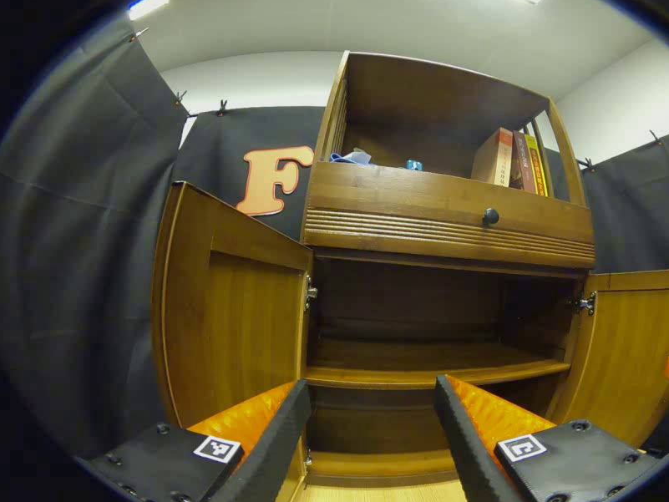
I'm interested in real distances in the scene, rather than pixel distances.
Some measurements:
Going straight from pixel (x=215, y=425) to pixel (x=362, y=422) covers 76.3 cm.
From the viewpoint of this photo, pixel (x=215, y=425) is 8.4 cm away.
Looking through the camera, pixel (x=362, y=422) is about 64.7 cm away.
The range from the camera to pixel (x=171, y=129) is 90.5 cm.
